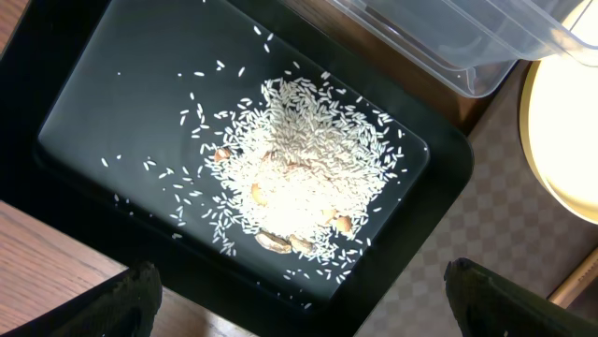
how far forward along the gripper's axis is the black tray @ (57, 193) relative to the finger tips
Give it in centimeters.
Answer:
around 10.6 cm
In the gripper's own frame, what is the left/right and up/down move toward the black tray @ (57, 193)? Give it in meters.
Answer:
left: 0.166 m and down: 0.033 m
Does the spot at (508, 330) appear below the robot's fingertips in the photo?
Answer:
yes
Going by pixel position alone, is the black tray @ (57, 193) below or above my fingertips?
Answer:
above
